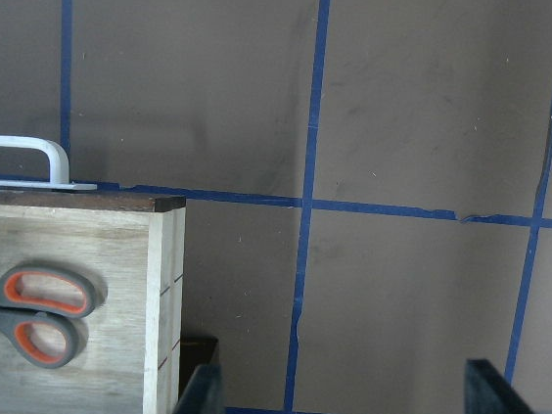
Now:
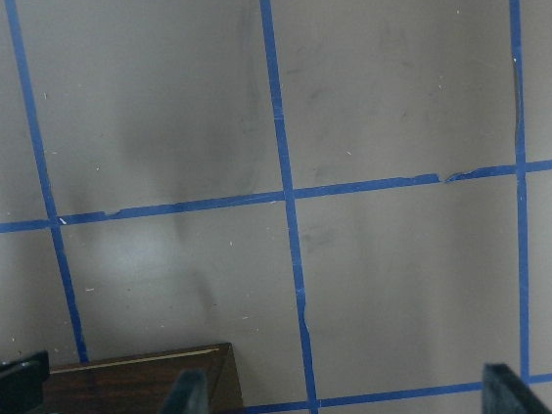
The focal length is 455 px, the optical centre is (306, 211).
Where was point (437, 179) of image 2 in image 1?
[453, 217]
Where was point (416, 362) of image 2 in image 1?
[397, 392]
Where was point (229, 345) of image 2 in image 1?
[216, 341]
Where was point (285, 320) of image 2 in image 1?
[277, 326]
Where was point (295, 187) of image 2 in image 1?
[314, 197]
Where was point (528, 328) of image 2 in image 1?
[511, 378]
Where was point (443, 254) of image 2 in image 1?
[445, 291]
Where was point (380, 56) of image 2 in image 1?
[424, 86]
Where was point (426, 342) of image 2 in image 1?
[411, 373]
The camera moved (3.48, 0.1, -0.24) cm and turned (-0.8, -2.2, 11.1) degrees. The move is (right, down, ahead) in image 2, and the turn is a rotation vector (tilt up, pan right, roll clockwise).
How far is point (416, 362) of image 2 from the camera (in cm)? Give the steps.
Match in image 1: (397, 392)
Lens distortion: small
Corrected for the turn = (397, 392) rotated by (0.8, 2.2, -11.1) degrees = (448, 364)
Disparity in x = 448 − 416 = 32 px
Pixels from centre = 448 − 306 = 142 px
Depth = (focal length × move right − pixels from centre × move ahead) / disparity = (455 × 3.48 − 142 × (-0.24)) / 32 = (1583.4 − (-34.08)) / 32 = 1617.48 / 32 = 50.5 cm
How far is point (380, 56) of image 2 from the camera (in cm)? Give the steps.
Match in image 1: (424, 86)
Lens distortion: small
Corrected for the turn = (424, 86) rotated by (0.8, 2.2, -11.1) degrees = (416, 56)
Disparity in x = 416 − 380 = 36 px
Pixels from centre = 416 − 306 = 110 px
Depth = (focal length × move right − pixels from centre × move ahead) / disparity = (455 × 3.48 − 110 × (-0.24)) / 36 = (1583.4 − (-26.4)) / 36 = 1609.8 / 36 = 44.7 cm
